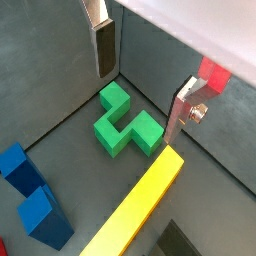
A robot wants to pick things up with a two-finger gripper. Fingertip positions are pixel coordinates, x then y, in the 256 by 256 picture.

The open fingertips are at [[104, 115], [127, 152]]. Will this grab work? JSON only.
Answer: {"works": true}

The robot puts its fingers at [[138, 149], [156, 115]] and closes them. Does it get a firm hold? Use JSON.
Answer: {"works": false, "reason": "off_balance"}

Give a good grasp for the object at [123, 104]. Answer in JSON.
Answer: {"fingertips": [[98, 117], [125, 122]]}

